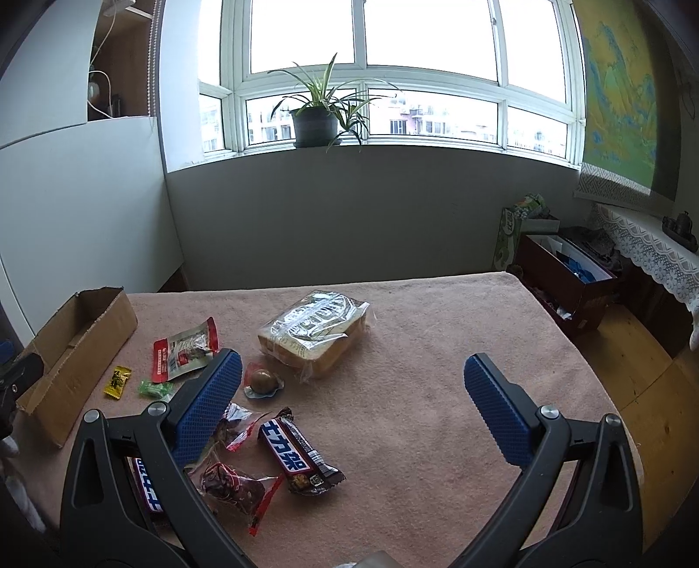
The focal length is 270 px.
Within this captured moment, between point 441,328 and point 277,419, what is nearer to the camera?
point 277,419

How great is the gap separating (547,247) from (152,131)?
126.3cm

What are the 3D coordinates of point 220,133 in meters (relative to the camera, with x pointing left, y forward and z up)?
(0.701, 1.174, 0.767)

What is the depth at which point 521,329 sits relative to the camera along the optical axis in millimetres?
290

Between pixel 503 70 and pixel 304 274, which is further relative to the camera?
pixel 503 70

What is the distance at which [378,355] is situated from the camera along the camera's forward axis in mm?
280

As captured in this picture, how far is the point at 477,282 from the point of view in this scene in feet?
1.274

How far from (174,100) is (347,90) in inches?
36.33

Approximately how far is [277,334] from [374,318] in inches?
5.05

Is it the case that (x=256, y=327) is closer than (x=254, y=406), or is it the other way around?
(x=254, y=406)

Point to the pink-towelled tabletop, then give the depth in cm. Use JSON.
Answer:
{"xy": [437, 349], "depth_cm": 27.9}

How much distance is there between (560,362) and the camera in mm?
228

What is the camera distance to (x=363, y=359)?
10.81 inches

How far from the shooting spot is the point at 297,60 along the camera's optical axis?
1.107 meters

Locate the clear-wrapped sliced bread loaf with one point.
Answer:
(313, 331)

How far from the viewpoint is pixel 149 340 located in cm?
29.2

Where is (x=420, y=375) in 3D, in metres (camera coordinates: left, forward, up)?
(-0.069, 0.251, -0.100)

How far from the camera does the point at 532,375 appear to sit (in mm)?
225
